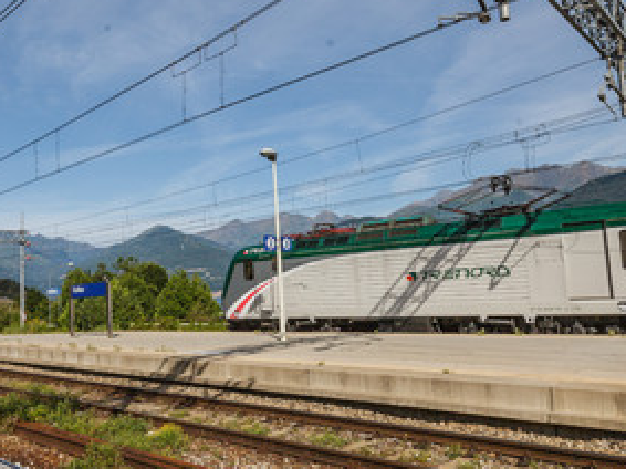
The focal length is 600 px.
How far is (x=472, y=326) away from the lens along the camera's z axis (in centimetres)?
2260

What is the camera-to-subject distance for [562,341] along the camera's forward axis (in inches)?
702

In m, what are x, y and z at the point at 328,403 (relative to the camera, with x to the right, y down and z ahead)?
(0.28, 3.59, 12.78)

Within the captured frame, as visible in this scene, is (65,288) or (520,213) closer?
(520,213)

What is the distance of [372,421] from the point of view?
10.2 meters

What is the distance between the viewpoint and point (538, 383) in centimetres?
993

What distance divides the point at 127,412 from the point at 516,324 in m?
14.8

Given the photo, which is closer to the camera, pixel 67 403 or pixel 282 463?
pixel 282 463

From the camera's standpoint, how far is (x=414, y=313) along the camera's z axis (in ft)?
76.0

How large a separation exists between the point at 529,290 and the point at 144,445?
15.5 meters

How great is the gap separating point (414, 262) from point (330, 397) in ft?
37.6

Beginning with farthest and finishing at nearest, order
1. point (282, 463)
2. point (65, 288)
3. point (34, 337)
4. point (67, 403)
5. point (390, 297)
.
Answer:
point (65, 288) → point (34, 337) → point (390, 297) → point (67, 403) → point (282, 463)

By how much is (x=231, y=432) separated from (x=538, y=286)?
14453mm

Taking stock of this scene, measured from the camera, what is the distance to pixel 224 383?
14536 mm

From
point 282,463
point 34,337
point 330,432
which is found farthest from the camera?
point 34,337

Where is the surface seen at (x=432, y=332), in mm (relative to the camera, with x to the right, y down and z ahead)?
(4427, 3763, 23258)

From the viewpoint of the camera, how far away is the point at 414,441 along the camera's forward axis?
9.07m

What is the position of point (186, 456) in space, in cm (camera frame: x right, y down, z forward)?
(-179, 312, 828)

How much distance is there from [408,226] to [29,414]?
53.0ft

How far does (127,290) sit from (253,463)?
43.6 metres

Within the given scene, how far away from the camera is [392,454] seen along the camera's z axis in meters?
8.44

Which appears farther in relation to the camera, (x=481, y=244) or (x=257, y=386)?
(x=481, y=244)

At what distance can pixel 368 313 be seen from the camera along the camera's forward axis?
24280 millimetres
